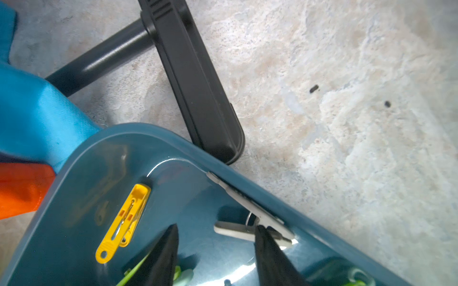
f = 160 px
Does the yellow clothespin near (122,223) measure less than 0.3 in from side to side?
no
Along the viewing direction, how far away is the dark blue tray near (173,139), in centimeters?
8.3
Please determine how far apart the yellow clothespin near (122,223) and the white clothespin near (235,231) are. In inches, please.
3.6
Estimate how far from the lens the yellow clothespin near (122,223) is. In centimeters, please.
13.1
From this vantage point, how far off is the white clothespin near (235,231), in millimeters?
123
